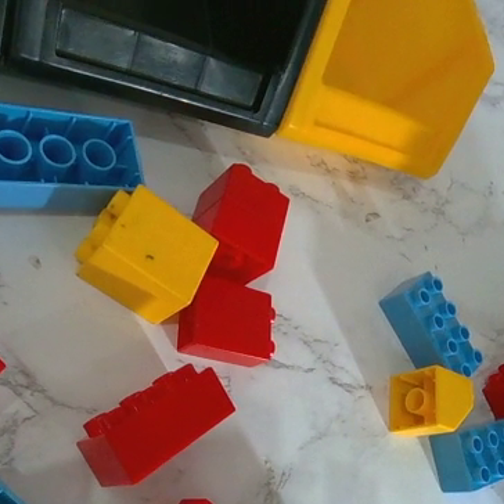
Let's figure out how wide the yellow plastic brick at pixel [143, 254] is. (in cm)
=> 4.4 centimeters, roughly.
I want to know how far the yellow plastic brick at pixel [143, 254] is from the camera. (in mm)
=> Close to 196 millimeters.
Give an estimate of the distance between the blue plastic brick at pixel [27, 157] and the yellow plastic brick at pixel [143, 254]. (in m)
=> Estimated: 0.053 meters.
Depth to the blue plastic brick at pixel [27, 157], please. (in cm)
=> Roughly 19.2 centimeters.
